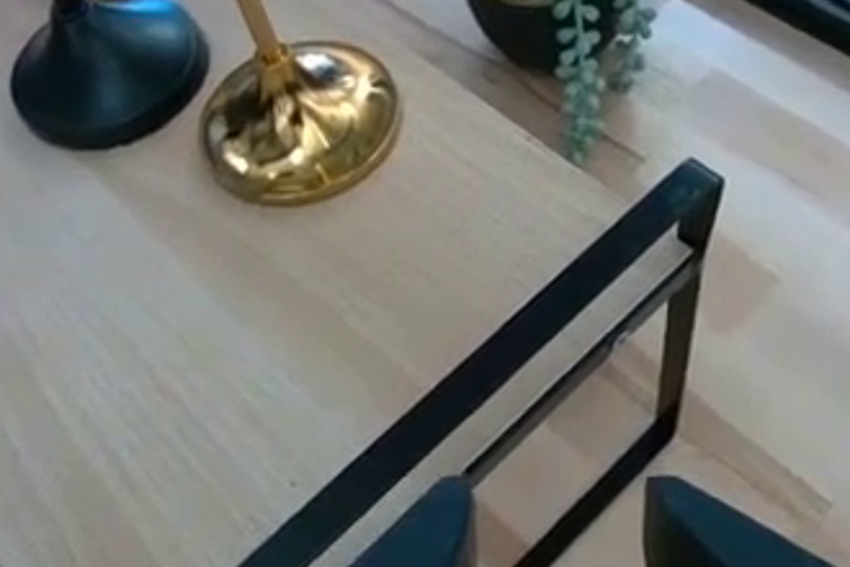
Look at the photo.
Where along the depth axis is the tall gold holders at (284, 101), counting from the camera? Tell me briefly.
Depth: 10.2in.
Determine if the tall gold holders at (284, 101) is positioned left of the end effector. Yes or no?
Yes.
